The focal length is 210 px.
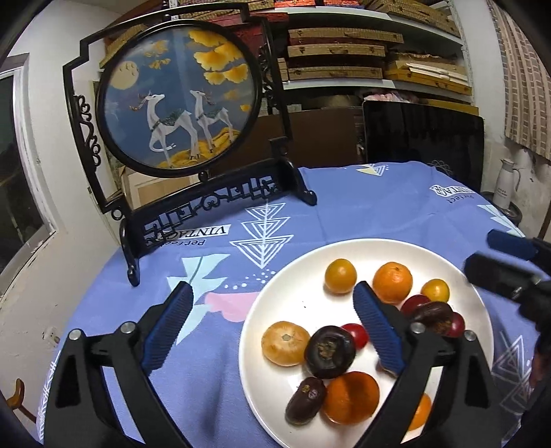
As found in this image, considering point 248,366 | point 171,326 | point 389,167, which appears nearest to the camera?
point 171,326

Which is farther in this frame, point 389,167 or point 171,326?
point 389,167

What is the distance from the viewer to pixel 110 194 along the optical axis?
3.587ft

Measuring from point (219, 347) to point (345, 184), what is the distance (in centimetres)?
43.6

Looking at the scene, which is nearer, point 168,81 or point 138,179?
point 168,81

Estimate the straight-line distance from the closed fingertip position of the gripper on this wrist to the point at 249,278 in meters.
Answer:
0.16

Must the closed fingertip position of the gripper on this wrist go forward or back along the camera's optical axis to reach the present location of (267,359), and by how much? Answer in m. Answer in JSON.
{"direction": "forward", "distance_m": 0.035}

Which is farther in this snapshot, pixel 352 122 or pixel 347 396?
pixel 352 122

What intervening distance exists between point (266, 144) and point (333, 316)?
1027mm

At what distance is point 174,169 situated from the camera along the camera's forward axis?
1.105 feet

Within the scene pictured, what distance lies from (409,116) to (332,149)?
0.49m

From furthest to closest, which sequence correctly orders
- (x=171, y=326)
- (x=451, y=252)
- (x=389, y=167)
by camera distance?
(x=389, y=167), (x=451, y=252), (x=171, y=326)

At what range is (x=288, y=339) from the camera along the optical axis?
157 mm

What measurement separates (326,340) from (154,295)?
25.9 cm

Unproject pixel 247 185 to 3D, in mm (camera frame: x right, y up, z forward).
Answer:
(-52, 85, 432)

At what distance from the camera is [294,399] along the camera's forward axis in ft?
0.36

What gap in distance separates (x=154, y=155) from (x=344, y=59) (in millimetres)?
1110

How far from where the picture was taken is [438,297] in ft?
0.51

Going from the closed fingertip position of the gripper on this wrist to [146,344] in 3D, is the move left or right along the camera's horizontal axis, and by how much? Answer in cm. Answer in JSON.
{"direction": "left", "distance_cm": 4.7}

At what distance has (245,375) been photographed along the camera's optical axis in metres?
0.14

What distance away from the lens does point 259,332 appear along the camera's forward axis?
182 mm

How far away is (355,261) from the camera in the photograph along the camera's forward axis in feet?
0.82

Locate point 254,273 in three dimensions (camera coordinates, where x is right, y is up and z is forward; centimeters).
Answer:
(-2.6, -6.5, 28.9)

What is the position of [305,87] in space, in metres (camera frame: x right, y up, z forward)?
(0.170, 0.727, 0.928)

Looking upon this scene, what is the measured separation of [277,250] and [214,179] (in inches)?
7.12

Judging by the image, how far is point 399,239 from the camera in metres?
0.29

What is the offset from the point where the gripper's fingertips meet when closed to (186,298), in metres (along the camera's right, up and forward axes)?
(-0.045, -0.003, -0.030)
